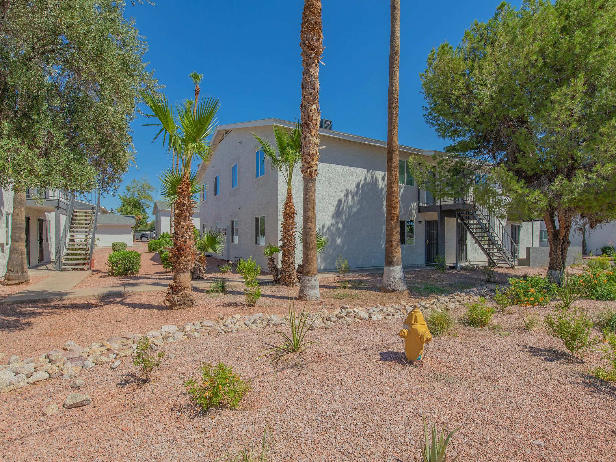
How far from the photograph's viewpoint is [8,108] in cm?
550

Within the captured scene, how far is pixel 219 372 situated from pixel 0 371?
298 cm

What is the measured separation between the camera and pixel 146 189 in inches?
2233

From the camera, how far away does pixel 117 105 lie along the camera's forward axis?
7.06m

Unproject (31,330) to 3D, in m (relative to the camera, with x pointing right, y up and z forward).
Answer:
(-5.02, -1.81, 5.89)

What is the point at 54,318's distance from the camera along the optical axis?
266 inches

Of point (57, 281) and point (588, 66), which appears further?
point (57, 281)

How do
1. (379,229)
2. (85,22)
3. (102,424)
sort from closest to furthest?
(102,424), (85,22), (379,229)

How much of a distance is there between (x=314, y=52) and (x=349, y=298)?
6.29 meters

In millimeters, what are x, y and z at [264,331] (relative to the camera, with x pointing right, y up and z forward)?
(-753, -1744, 5643)

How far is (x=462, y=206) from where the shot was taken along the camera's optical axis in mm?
14888

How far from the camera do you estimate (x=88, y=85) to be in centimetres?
679

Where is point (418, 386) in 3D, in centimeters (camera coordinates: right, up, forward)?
(124, -175, 368)

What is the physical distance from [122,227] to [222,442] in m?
37.1

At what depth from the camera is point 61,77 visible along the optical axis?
6.51m

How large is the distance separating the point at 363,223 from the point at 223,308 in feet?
29.6

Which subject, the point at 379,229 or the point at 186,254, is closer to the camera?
the point at 186,254

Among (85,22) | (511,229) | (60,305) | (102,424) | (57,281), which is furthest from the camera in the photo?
(511,229)

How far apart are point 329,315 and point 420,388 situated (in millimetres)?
3130

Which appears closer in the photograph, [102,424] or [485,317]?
[102,424]

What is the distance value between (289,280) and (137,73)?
22.5ft

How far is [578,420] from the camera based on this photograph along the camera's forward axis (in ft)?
9.98

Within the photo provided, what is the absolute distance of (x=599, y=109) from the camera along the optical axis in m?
8.74
